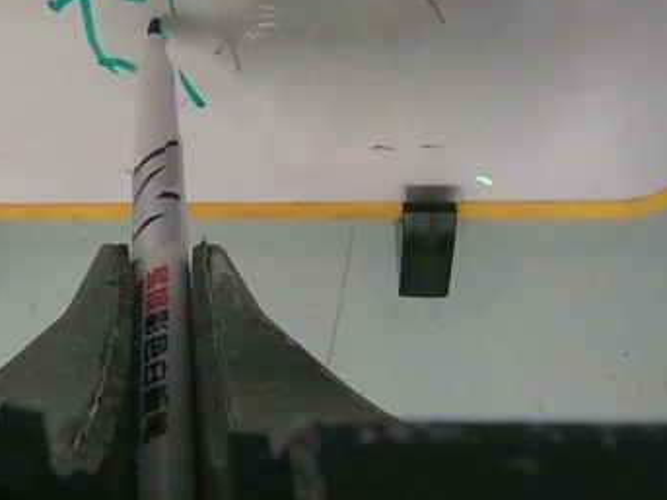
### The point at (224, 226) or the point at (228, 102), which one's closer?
The point at (228, 102).

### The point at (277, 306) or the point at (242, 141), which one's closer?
The point at (242, 141).

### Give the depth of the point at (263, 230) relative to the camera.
Approx. 25.0 centimeters.

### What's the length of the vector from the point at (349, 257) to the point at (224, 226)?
Approx. 3.8 centimeters.

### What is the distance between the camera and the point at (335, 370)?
Approx. 25.1 centimeters.

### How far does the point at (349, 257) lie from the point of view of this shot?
Approx. 25.0 centimeters.

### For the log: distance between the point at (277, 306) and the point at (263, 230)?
Approx. 2.3 centimeters.

